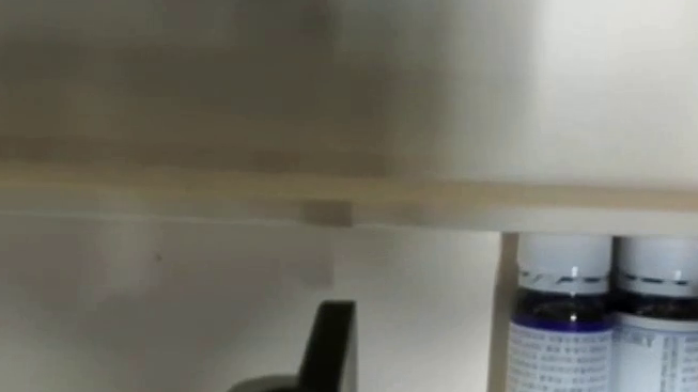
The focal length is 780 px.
How far does the spot at pixel x=560, y=26 lie from the point of view of this shot?
Answer:
About 7.3 inches.
Checking: how far is the spot at pixel x=609, y=89 from my camera right now?
Answer:
About 7.3 inches.
Report the depth value at the thin wooden divider at x=216, y=199.
Answer:
About 6.5 inches.
